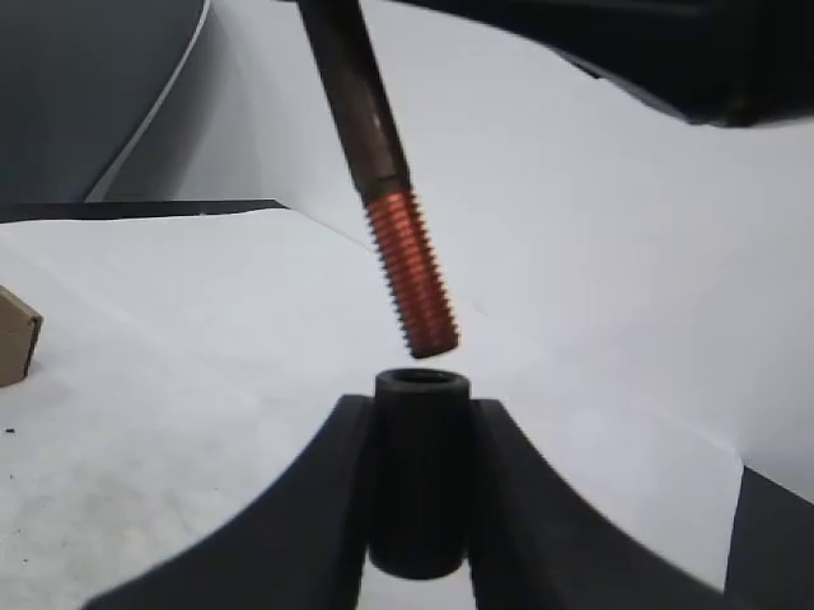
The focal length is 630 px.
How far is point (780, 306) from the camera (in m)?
0.576
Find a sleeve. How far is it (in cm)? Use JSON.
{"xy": [420, 475], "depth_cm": 10.7}
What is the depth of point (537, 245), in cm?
68.2
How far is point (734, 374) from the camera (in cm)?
60.3
